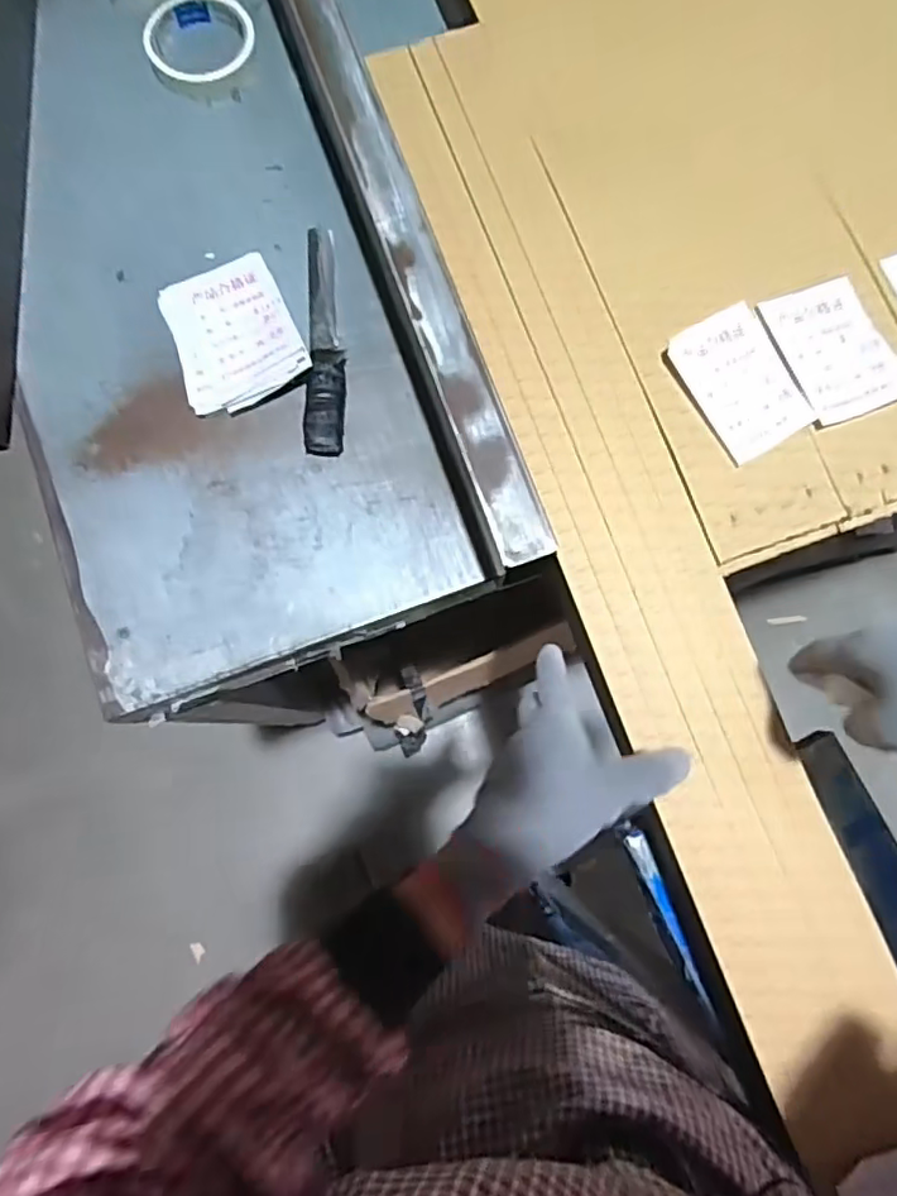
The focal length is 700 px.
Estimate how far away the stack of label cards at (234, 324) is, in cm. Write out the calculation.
Opposite edges: (203, 272), (257, 404)
Physical size across the line of sight ≈ 11.5 cm
Apparent size = √((257 − 203)² + (404 − 272)²) = 143 px
Distance from the camera = focal length × physical size ÷ apparent size = 700 × 11.5 ÷ 143 = 56.3 cm
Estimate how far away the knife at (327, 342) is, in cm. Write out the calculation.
Opposite edges: (328, 230), (324, 457)
Physical size across the line of sight ≈ 18.3 cm
Apparent size = √((328 − 324)² + (457 − 230)²) = 227 px
Distance from the camera = focal length × physical size ÷ apparent size = 700 × 18.3 ÷ 227 = 56.4 cm
